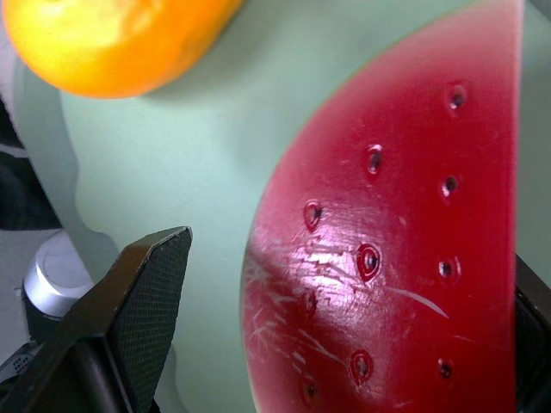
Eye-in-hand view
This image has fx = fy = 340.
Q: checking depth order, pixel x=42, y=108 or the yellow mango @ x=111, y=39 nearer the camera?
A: The yellow mango @ x=111, y=39
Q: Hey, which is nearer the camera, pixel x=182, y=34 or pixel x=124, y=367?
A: Pixel x=124, y=367
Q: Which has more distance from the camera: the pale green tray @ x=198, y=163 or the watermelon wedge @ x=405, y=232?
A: The pale green tray
